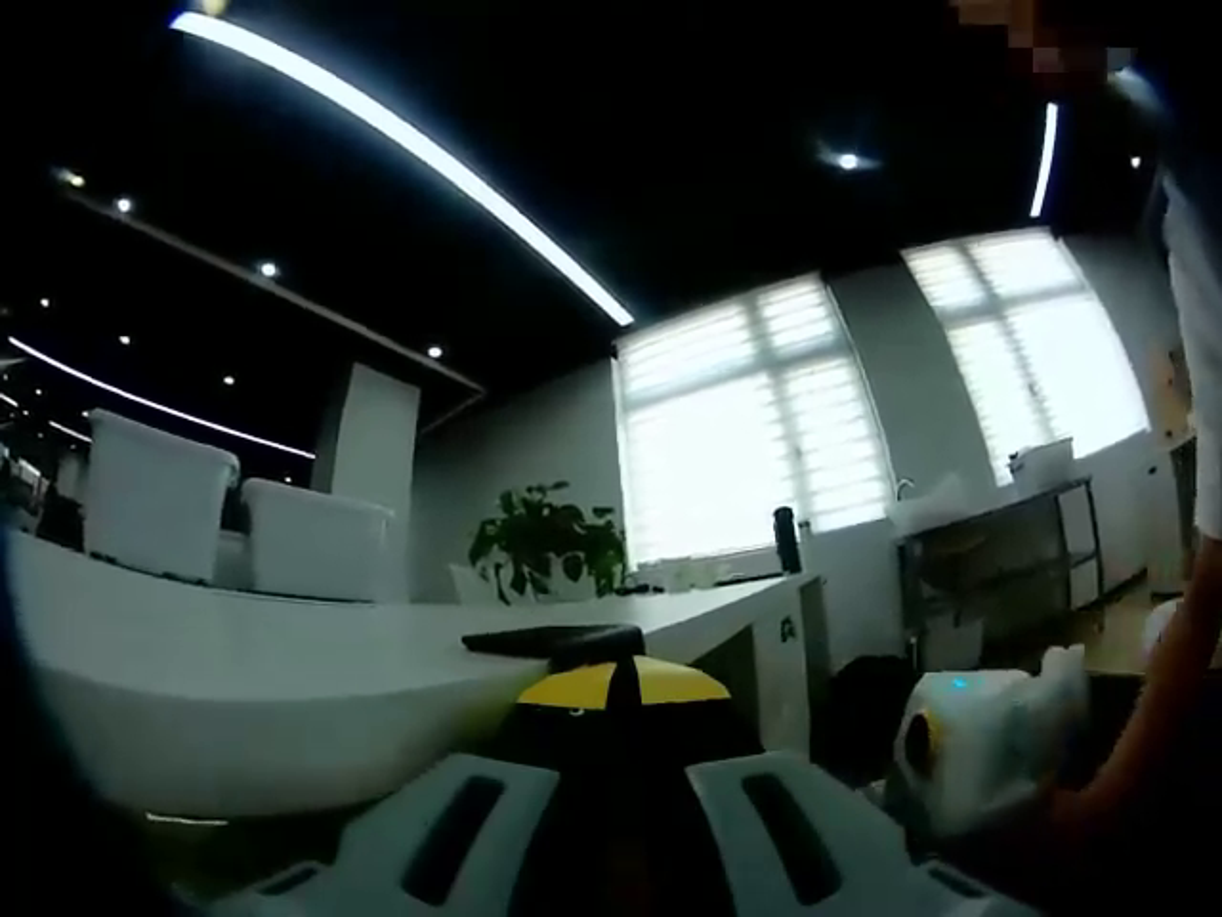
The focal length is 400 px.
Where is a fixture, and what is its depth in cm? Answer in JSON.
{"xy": [510, 218], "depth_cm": 182.2}
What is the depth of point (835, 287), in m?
2.44
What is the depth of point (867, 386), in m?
2.17
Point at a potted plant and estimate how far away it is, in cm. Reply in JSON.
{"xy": [537, 533], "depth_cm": 99.9}
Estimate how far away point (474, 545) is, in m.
0.99
